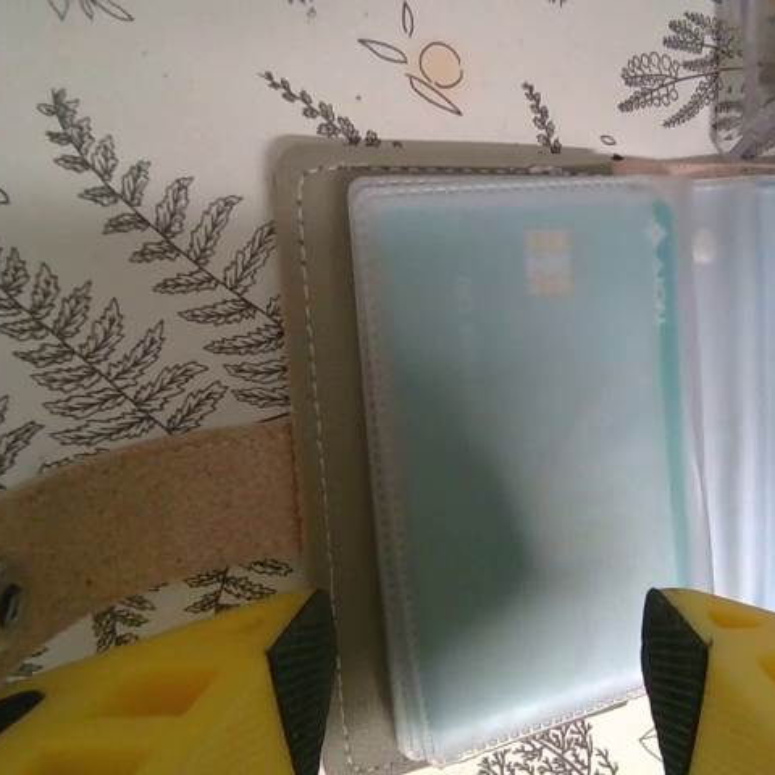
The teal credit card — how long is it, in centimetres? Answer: 9.5 cm
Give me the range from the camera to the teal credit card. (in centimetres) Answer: 10.3 cm
